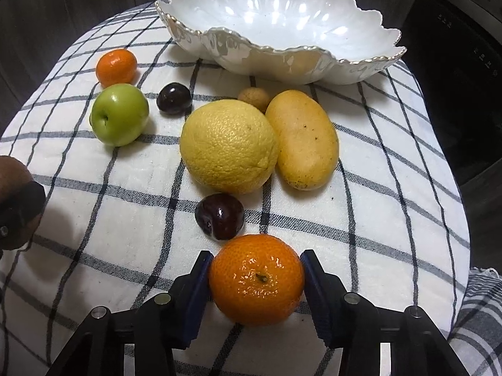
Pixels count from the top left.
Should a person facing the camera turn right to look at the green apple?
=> Yes
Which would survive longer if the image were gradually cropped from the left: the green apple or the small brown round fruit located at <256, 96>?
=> The small brown round fruit
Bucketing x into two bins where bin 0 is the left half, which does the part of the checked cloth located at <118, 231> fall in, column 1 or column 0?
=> Column 0
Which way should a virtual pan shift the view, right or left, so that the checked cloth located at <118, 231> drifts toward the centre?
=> Left
